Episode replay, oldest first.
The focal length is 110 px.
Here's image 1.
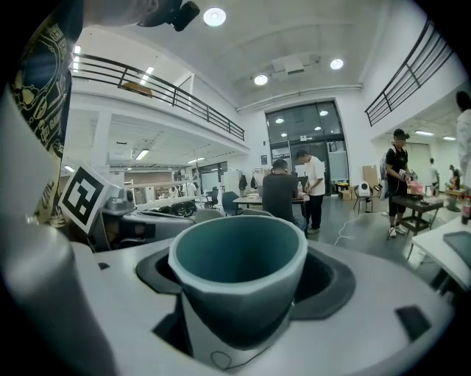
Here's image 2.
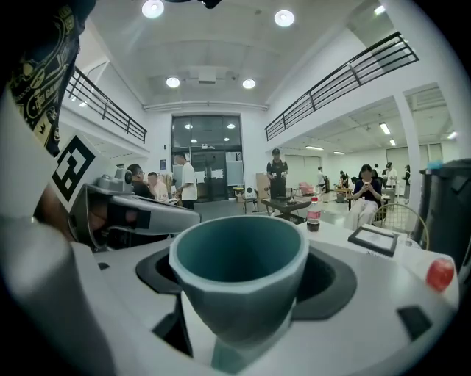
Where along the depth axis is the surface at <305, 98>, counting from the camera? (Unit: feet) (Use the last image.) 9 feet.
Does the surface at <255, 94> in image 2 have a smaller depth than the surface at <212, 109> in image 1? No.
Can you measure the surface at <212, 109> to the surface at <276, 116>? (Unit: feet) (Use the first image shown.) 11 feet.
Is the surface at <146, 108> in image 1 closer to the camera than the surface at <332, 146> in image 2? Yes.
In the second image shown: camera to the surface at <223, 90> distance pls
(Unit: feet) 14 feet.
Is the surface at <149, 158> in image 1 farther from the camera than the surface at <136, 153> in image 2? Yes.
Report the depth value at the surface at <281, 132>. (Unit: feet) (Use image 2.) 13 feet.
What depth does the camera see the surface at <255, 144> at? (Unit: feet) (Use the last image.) 18 feet.
